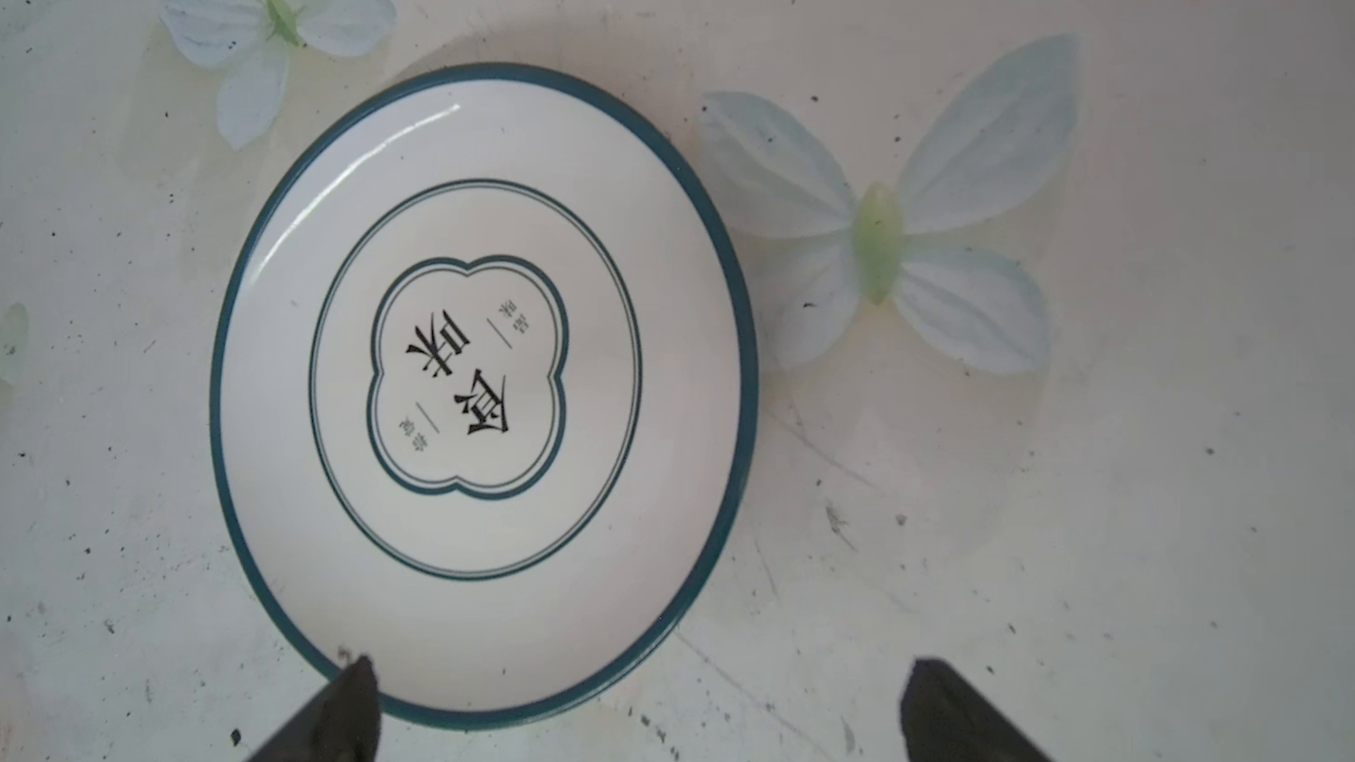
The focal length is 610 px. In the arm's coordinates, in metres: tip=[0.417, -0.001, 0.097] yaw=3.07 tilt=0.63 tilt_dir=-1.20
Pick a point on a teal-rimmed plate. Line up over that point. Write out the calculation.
Teal-rimmed plate: pixel (482, 395)
Going straight down, the gripper lands at: (708, 587)
Gap right in the picture ≈ -0.076 m
Gap up in the picture ≈ 0.046 m
Picture right, in the arm's axes = (cos(yaw), sin(yaw)) = (cos(3.07), sin(3.07)) = (-0.997, 0.072)
Picture up, in the arm's axes = (-sin(yaw), cos(yaw)) = (-0.072, -0.997)
Move = gap right × picture right + gap up × picture up = -0.076 × (-0.997, 0.072) + 0.046 × (-0.072, -0.997) = (0.072, -0.051) m
Target = tip + move = (0.417, -0.001) + (0.072, -0.051) = (0.489, -0.052) m
Length of the move = √(0.072² + (-0.051)²) = 0.088 m
Lined up already (within 0.02 m)? 0.088 ≥ 0.02, so no
